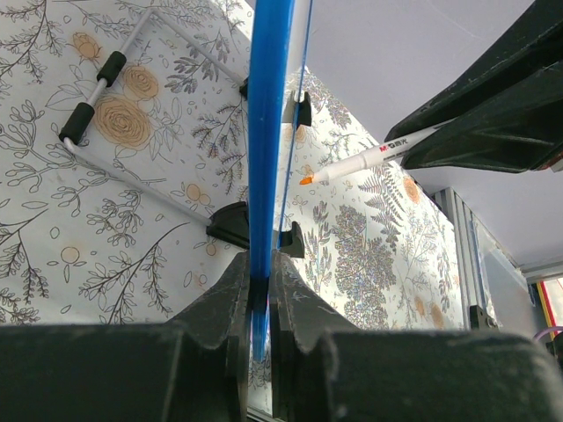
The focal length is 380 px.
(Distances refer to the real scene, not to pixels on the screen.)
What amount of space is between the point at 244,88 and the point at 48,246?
21.6 centimetres

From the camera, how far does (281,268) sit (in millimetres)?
120

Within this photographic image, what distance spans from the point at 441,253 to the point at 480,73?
0.389 m

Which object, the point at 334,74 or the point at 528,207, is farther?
the point at 528,207

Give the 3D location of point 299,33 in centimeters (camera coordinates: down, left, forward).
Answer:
(-21.3, -2.1, 45.5)

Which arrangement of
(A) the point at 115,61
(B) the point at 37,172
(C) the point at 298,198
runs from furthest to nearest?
(C) the point at 298,198 → (A) the point at 115,61 → (B) the point at 37,172

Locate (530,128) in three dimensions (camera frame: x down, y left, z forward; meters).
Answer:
(-0.041, -0.123, 0.190)

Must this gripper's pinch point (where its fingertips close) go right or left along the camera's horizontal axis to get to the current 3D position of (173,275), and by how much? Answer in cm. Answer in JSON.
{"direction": "left", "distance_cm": 5.9}

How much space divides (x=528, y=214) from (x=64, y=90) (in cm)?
74.1

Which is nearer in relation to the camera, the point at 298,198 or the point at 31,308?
the point at 31,308

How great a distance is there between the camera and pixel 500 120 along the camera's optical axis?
0.179 m

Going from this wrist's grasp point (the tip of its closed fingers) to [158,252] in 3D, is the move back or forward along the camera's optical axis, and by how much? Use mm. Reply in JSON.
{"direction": "forward", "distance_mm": 78}

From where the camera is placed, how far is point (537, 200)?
2.151 ft

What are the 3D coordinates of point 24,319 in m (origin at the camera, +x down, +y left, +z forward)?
(0.050, 0.118, 0.167)

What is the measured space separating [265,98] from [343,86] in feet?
1.622

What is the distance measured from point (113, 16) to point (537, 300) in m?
0.892

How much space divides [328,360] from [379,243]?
40.3cm

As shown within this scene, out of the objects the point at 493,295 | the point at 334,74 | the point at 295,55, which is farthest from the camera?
the point at 493,295

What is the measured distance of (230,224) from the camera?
0.257 meters

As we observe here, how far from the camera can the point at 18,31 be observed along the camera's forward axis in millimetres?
212

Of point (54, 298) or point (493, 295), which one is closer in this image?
point (54, 298)

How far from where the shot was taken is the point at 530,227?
2.328 feet

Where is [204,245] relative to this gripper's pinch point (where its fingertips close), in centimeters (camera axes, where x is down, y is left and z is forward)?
(0.3, 4.5, 10.3)

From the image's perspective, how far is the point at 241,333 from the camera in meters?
0.076

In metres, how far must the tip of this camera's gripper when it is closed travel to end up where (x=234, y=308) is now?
0.060

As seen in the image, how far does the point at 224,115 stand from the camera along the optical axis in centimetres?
31.1

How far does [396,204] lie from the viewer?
48.7 cm
